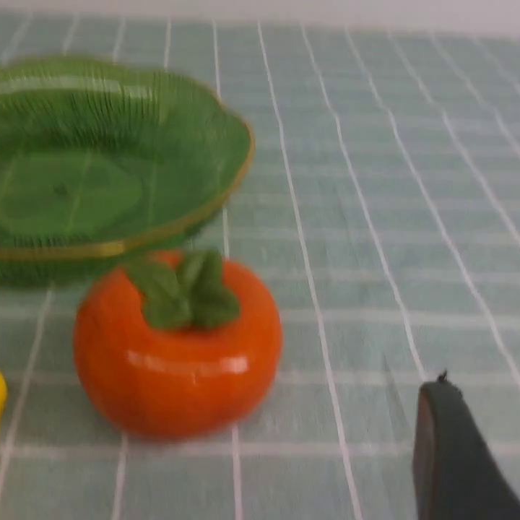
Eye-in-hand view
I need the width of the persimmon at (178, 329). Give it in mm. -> About 85 mm, judging by the image.
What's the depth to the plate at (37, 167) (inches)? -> It's about 17.8 in away.
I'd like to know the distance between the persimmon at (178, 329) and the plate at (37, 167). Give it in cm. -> They're about 24.7 cm apart.
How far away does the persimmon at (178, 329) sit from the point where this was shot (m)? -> It's roughly 0.259 m from the lens.
